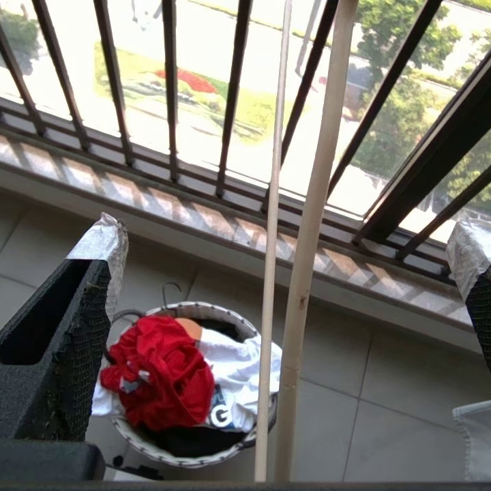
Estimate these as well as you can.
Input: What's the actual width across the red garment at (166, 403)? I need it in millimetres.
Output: 191
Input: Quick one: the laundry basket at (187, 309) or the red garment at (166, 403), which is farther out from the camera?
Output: laundry basket
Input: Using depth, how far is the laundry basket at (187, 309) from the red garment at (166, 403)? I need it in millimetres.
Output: 238
